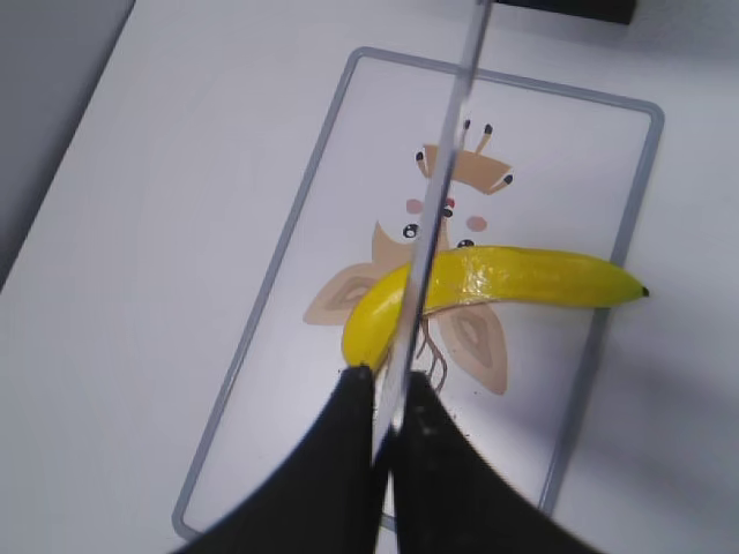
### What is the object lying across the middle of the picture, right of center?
A yellow toy banana

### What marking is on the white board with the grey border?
A cartoon animal face

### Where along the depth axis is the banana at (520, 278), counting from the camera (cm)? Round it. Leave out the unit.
33

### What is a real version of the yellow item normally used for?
It is normally eaten as food.

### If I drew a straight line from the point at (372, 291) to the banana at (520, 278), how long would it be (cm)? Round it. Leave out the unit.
9

